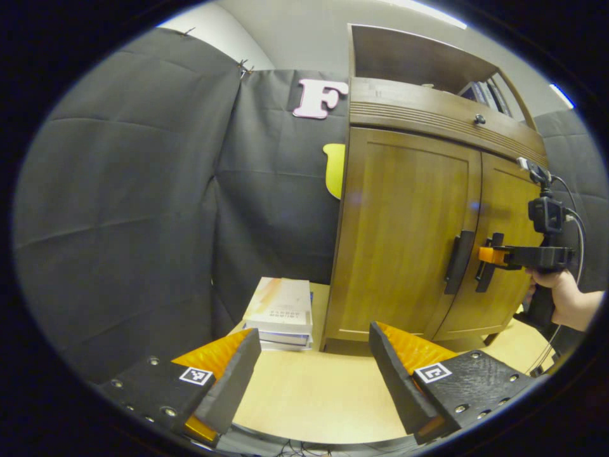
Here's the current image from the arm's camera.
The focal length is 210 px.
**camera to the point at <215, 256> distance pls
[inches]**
Maybe 42.0 in.

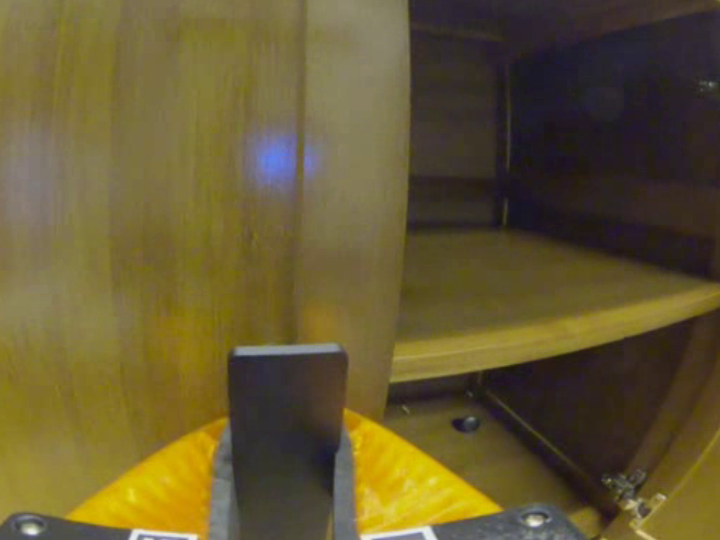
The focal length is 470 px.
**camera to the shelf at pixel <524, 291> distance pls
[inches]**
Maybe 11.6 in.

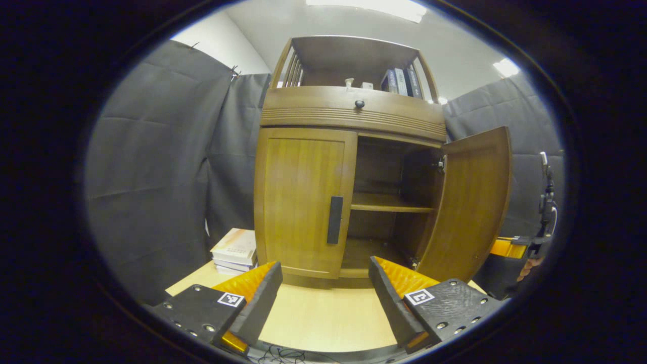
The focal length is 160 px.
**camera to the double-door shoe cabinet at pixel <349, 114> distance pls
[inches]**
Maybe 16.5 in.

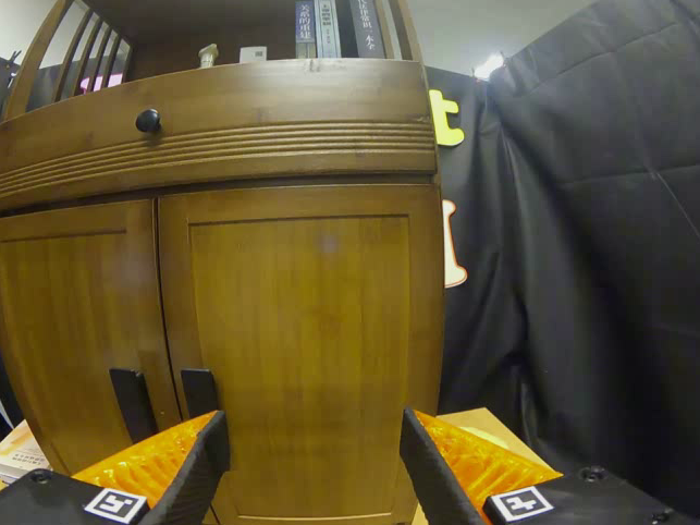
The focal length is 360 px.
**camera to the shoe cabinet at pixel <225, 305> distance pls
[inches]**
Maybe 12.5 in.

